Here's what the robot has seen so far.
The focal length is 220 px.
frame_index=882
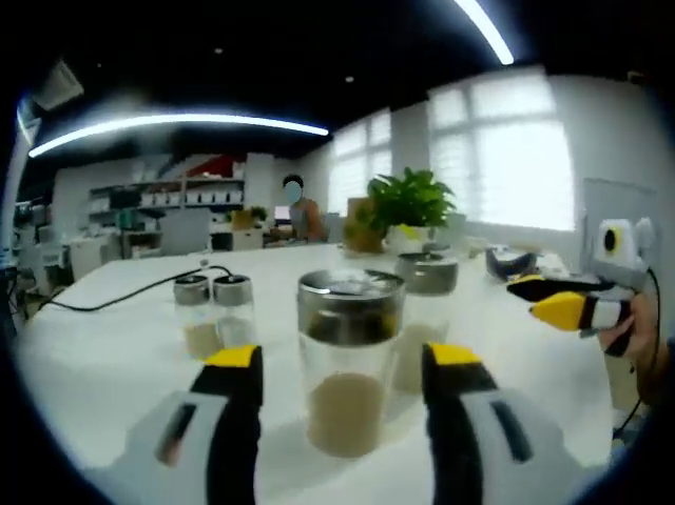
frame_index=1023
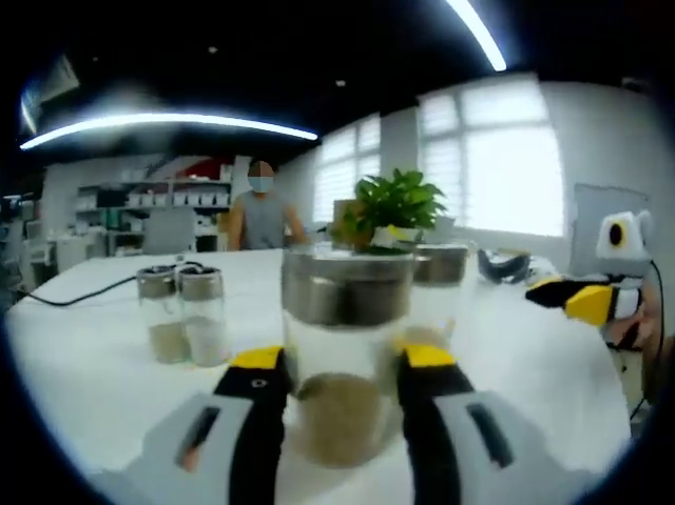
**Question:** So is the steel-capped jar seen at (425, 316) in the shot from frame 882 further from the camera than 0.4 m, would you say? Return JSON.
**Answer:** {"estimate": false}

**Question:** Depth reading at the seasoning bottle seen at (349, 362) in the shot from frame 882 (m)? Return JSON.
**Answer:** {"estimate_m": 0.09}

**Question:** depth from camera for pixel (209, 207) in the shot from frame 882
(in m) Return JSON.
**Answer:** {"estimate_m": 4.15}

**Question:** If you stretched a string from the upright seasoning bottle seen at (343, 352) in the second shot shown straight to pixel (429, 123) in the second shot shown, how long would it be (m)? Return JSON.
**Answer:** {"estimate_m": 2.94}

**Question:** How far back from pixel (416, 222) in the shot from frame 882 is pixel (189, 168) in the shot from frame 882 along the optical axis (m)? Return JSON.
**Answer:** {"estimate_m": 3.06}

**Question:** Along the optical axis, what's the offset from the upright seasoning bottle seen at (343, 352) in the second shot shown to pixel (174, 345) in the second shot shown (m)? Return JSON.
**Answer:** {"estimate_m": 0.08}

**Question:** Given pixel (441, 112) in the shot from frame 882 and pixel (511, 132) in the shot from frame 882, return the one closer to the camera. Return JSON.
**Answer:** {"estimate": "pixel (511, 132) in the shot from frame 882"}

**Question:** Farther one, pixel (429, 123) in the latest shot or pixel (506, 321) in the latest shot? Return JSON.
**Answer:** {"estimate": "pixel (429, 123) in the latest shot"}

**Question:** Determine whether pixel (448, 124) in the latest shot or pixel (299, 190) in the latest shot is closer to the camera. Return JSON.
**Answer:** {"estimate": "pixel (448, 124) in the latest shot"}

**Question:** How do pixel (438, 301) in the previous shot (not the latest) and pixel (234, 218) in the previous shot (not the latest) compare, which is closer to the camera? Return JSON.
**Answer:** {"estimate": "pixel (438, 301) in the previous shot (not the latest)"}

